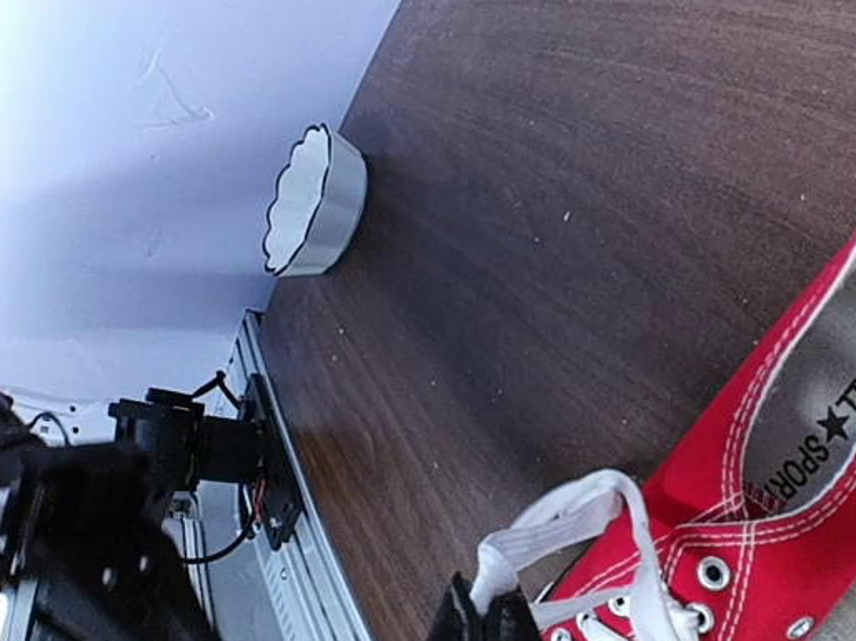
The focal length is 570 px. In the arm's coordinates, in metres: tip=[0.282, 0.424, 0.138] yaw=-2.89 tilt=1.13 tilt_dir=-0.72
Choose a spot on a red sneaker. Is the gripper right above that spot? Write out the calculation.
Red sneaker: pixel (785, 488)
Spot straight below the gripper: (682, 572)
Offset right in the image ≈ 0.019 m
Offset up in the image ≈ 0.020 m
Image right, in the arm's axes = (cos(yaw), sin(yaw)) = (cos(-2.89), sin(-2.89)) = (-0.969, -0.249)
Image up, in the arm's axes = (-sin(yaw), cos(yaw)) = (0.249, -0.969)
Move = offset right · image right + offset up · image up = 0.019 · (-0.969, -0.249) + 0.020 · (0.249, -0.969) = (-0.013, -0.024) m
Goal = tip + move = (0.282, 0.424) + (-0.013, -0.024) = (0.269, 0.400) m
Distance to move = √((-0.013)² + (-0.024)²) = 0.027 m
Lined up (within 0.02 m)? 0.027 ≥ 0.02, so no
